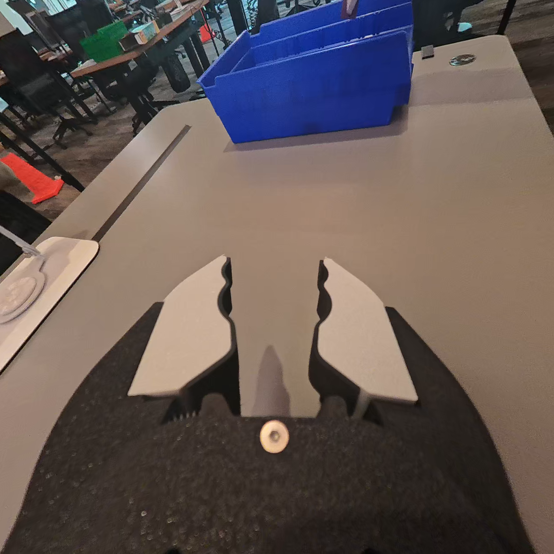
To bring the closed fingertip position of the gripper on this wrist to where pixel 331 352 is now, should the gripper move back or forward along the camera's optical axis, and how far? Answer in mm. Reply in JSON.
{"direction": "back", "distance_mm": 71}

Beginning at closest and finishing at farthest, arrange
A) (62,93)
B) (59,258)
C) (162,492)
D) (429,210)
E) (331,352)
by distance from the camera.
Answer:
(162,492)
(331,352)
(429,210)
(59,258)
(62,93)

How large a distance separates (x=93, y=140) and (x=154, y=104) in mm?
1169

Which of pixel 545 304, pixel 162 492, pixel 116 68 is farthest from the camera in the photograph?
pixel 116 68

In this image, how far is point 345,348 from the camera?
0.243 ft

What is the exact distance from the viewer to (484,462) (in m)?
0.050

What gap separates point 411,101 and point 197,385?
1.554ft

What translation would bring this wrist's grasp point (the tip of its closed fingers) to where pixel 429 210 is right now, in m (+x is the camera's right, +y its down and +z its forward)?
(0.159, -0.059, 0.098)

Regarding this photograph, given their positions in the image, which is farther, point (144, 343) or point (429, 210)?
point (429, 210)

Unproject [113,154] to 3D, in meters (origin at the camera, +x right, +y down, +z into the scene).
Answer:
(-1.847, -1.387, 2.632)

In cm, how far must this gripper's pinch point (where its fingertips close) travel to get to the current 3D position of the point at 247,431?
10.3

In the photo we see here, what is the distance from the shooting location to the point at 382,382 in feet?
0.213

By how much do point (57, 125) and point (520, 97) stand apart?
5.914m

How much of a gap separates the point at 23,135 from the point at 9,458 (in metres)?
1.218

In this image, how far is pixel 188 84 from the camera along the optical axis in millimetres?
2743

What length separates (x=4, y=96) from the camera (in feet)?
9.590

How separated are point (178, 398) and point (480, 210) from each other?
0.294 metres

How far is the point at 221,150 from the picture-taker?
1.425 feet

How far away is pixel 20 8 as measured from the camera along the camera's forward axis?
2.982m

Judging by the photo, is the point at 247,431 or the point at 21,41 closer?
the point at 247,431

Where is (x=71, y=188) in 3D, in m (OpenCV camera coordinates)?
(-2.176, -0.933, 2.460)

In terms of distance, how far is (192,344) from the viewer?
0.243 ft

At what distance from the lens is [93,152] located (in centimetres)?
286.9

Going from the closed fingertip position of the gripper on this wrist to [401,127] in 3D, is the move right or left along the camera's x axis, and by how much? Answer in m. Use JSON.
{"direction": "right", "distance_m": 0.176}

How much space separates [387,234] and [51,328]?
420mm

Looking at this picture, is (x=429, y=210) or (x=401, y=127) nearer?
(x=429, y=210)

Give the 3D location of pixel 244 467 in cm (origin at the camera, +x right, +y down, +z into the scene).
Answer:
(-0.6, 3.7, 4.5)
